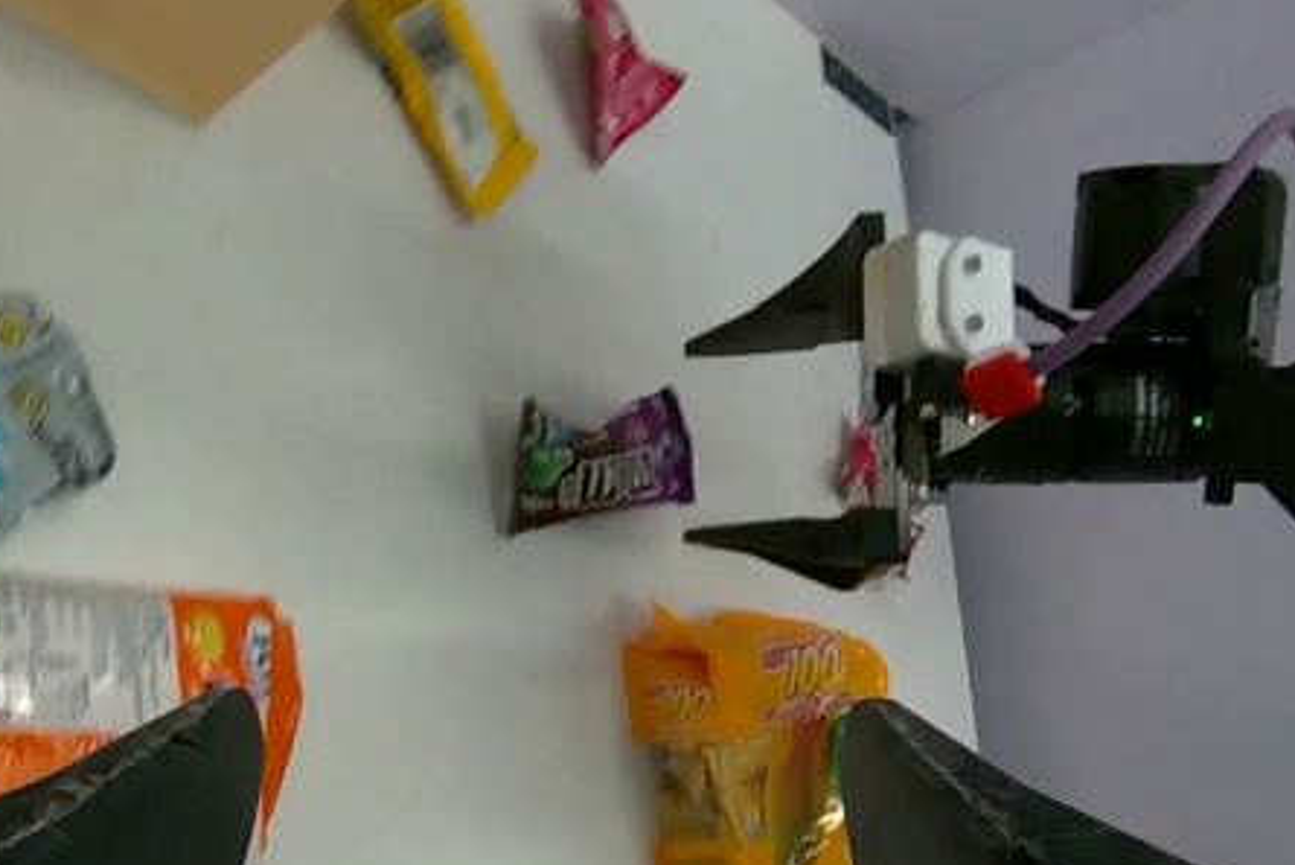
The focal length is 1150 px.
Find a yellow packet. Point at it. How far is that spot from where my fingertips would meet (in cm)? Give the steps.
Where the fingertips would meet: pixel (545, 719), depth ≈ 14.9 cm
Yellow packet: pixel (411, 18), depth ≈ 49.4 cm
Forward = object depth - fingertip depth = 49.4 - 14.9 = 34.5 cm
Right of the fingertips ≈ -7.0 cm
Down from the fingertips ≈ -26.5 cm
Straight-line distance = sqrt(forward^2 + right^2 + down^2) = sqrt(34.5^2 + (-7.0)^2 + (-26.5)^2) = 44.1 cm
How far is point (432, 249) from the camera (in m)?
0.519
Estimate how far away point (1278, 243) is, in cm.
40.8
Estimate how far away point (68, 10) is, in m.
0.384
